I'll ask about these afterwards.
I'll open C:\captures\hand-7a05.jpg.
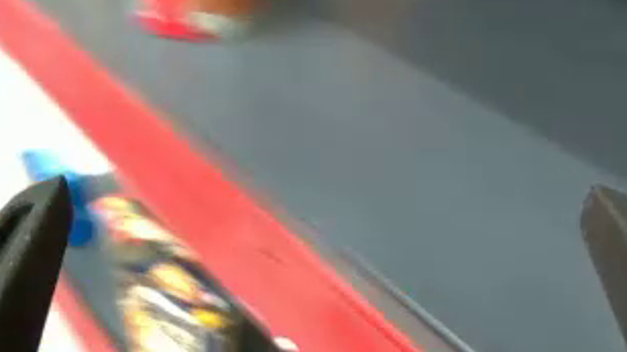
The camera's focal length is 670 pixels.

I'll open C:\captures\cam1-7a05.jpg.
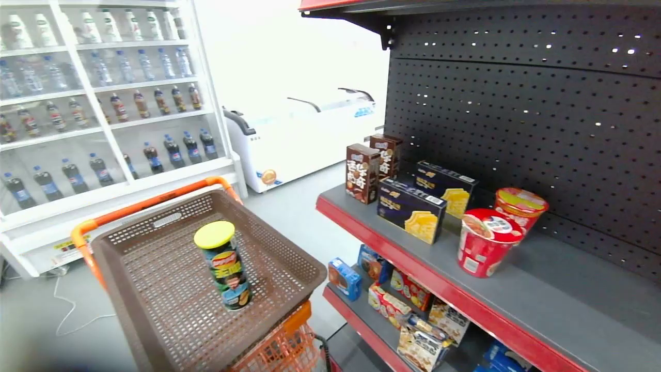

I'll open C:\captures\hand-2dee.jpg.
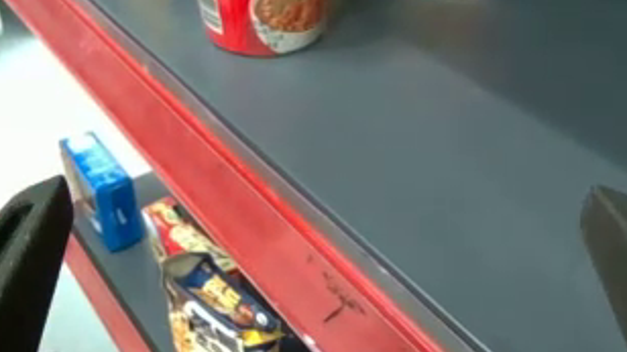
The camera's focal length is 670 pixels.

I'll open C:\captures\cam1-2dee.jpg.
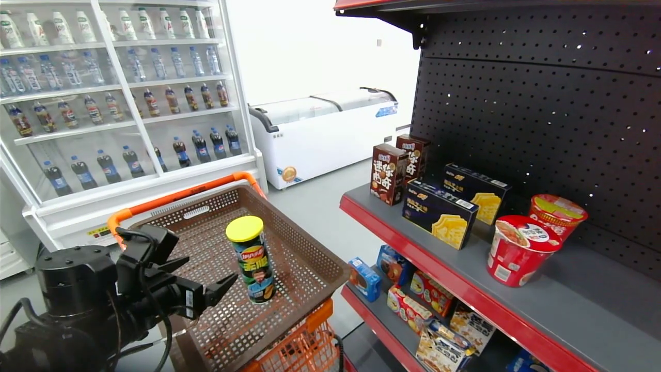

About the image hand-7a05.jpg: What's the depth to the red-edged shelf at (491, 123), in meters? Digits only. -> 0.345
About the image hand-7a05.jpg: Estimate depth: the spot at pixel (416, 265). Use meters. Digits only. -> 0.268
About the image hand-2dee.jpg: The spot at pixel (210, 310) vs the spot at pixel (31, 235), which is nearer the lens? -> spot at pixel (31, 235)
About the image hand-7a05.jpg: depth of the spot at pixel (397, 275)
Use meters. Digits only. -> 0.264
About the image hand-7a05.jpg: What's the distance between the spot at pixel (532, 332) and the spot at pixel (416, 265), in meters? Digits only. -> 0.050
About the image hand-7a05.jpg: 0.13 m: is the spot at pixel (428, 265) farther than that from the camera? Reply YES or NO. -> YES
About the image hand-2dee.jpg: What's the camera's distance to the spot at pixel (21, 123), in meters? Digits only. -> 1.767
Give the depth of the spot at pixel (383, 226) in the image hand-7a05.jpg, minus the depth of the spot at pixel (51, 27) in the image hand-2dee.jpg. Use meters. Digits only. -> -0.179
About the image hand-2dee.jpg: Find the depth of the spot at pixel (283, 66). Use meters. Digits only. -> 0.379
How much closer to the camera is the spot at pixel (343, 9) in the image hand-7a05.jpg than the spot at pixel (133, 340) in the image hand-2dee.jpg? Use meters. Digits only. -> 0.312
